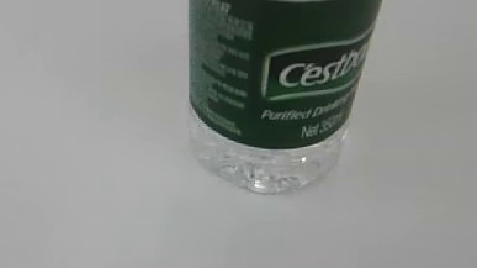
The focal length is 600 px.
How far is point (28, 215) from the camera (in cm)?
21.7
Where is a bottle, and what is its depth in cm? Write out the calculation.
Position in the image: (289, 63)
Edge pixels: (189, 66), (364, 66)
Size in the image = 364 - 189 = 175 px
Real size ≈ 5.5 cm
Depth = focal length * real size / size in the image = 600 * 5.5 / 175 = 18.9 cm
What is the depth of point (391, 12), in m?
0.29
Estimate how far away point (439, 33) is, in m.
0.28
